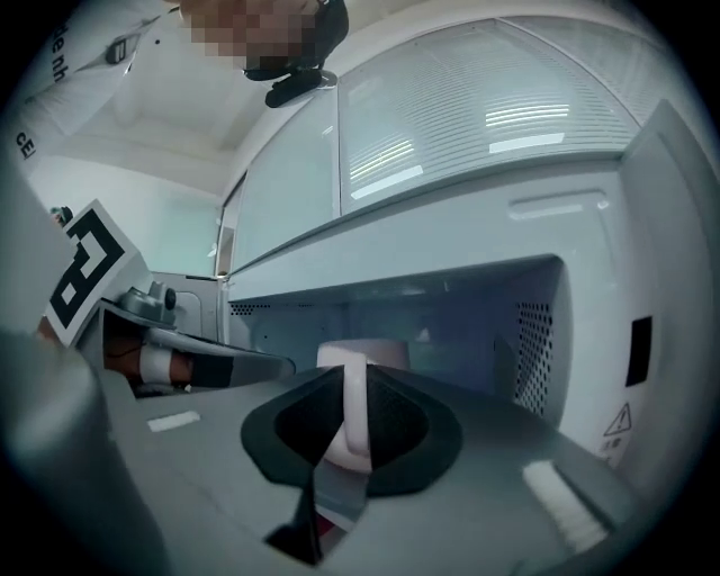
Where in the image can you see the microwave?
(473, 305)

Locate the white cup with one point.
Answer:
[366, 352]

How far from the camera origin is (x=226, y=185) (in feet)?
6.395

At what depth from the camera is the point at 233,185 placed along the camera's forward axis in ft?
5.597

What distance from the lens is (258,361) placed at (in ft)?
0.317

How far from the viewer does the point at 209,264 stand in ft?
6.236
